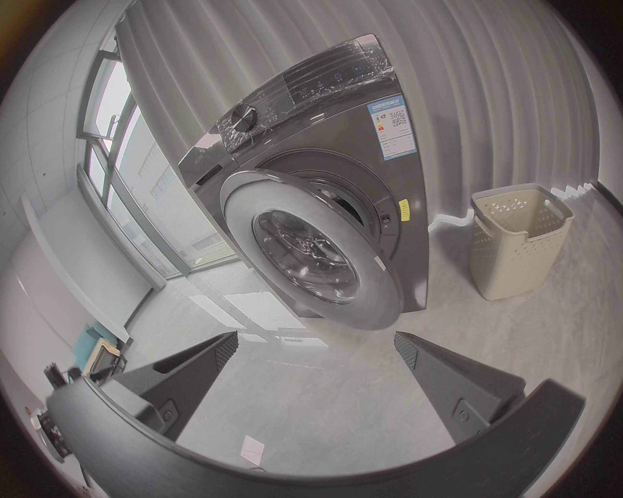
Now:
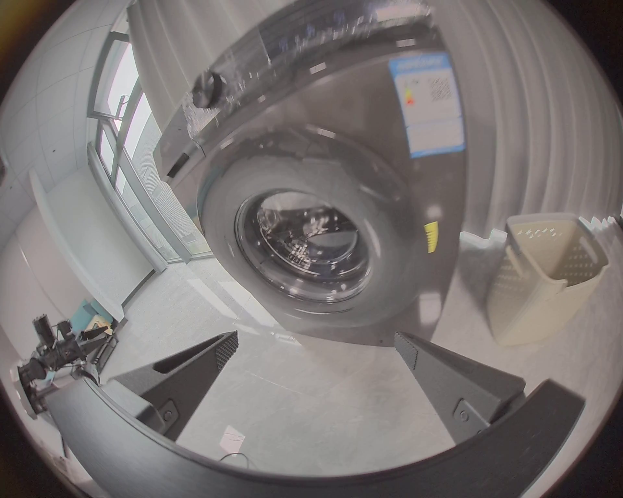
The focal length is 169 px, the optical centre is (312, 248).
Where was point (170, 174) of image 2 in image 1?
[200, 182]
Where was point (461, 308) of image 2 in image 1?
[447, 276]
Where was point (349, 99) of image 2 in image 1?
[345, 129]
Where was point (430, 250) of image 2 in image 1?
[404, 219]
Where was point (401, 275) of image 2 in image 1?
[390, 242]
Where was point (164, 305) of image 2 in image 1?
[170, 320]
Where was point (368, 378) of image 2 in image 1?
[378, 344]
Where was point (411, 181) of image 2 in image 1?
[386, 175]
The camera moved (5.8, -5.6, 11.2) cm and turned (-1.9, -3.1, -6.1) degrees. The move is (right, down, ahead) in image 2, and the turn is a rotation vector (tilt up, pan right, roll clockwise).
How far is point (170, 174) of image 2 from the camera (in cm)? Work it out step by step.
In image 1: (200, 182)
Lens distortion: too large to triangulate
Depth by eye ≈ 31.3 cm
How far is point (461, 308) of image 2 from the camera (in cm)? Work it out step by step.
In image 1: (447, 276)
Lens distortion: too large to triangulate
Depth by eye ≈ 49.9 cm
